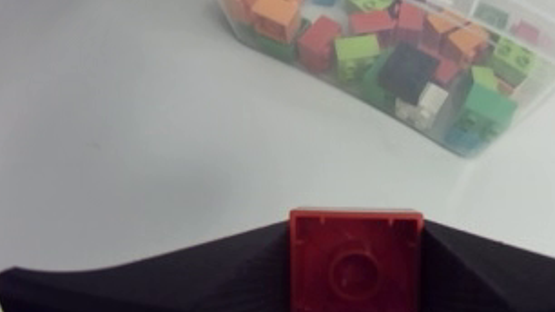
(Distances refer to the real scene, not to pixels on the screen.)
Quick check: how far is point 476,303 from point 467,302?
0.4 centimeters
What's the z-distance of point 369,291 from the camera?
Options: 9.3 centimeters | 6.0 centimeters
9.3 centimeters
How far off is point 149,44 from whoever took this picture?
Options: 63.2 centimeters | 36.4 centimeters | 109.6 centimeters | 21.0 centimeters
36.4 centimeters
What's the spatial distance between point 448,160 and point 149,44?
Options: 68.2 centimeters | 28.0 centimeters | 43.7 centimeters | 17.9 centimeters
28.0 centimeters
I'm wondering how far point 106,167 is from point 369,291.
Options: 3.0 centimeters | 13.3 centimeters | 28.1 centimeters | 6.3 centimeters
28.1 centimeters
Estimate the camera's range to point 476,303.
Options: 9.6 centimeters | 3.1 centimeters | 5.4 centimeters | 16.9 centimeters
5.4 centimeters
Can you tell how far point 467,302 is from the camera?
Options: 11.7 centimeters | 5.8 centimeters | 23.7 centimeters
5.8 centimeters
